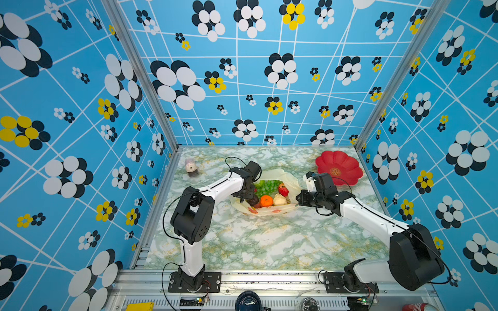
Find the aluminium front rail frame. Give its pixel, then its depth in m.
(279, 292), 0.737 m
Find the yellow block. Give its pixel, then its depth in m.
(142, 306), 0.695 m
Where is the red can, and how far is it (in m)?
(418, 306), 0.623 m
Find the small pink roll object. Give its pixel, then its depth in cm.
(191, 165), 102.9 cm
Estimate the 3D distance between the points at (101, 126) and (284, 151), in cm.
90.4
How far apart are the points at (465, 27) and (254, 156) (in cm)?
97.5
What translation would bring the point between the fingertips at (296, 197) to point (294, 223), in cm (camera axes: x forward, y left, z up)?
2.1, 0.3, -12.5
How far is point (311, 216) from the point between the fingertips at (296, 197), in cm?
13.3
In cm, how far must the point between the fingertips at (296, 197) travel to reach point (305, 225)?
14.2
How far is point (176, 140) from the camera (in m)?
1.233
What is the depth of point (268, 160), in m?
1.159
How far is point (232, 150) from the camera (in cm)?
120.1
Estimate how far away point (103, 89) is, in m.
0.685
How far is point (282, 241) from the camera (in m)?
0.856
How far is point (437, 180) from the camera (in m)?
0.724
